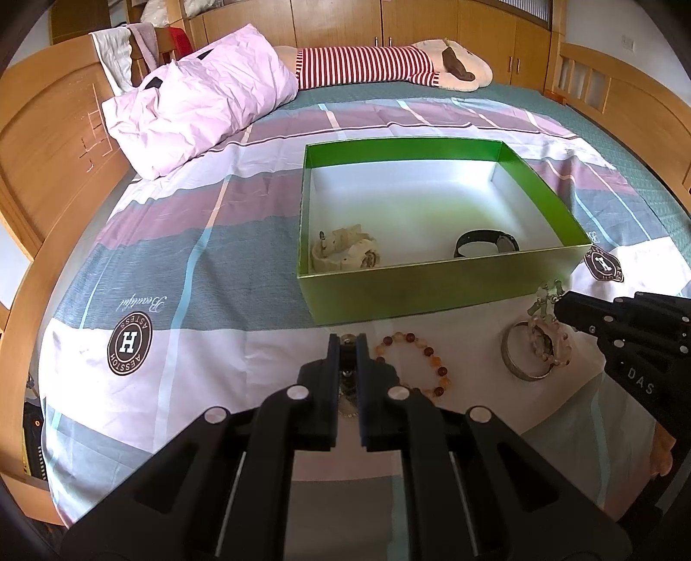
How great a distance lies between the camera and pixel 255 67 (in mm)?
537

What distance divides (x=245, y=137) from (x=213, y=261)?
398mm

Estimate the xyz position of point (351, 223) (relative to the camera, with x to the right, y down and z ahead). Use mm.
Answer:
(7, -60, 309)

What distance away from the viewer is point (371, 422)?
72mm

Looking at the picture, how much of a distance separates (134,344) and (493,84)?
1.596 meters

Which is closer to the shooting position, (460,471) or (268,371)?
(460,471)

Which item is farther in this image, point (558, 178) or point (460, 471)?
point (558, 178)

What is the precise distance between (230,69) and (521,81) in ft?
4.979

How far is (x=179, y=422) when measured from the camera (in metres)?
0.175

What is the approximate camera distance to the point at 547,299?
0.567ft

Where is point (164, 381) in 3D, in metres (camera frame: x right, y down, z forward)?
(-0.177, 0.104, 0.200)

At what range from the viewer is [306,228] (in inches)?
8.96

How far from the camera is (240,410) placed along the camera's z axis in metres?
0.186

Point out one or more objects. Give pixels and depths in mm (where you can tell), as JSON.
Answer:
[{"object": "green box", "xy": [415, 285], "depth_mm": 194}, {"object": "silver bangle", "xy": [524, 356]}, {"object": "cream watch", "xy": [346, 252]}, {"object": "black watch", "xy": [486, 243], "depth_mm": 277}, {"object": "amber bracelet", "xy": [418, 363]}]

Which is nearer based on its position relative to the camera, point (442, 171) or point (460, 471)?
point (460, 471)

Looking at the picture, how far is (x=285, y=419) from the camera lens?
6.7cm

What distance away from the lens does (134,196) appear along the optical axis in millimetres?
421

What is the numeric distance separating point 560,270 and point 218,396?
34.1 centimetres
